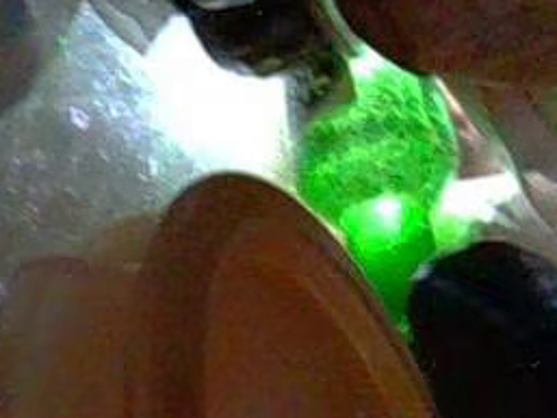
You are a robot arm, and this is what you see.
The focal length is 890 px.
how far away is the spot at pixel (345, 289) from the camera in this shot -> About 22.6cm
How much further away from here is the spot at pixel (371, 124) than the spot at pixel (503, 306)? -> About 28.7cm
Between the spot at pixel (503, 306) and the spot at pixel (350, 165), how far is it? -> About 29.6cm
So how far is the spot at pixel (371, 124) from the spot at pixel (345, 289)? -> About 16.1cm
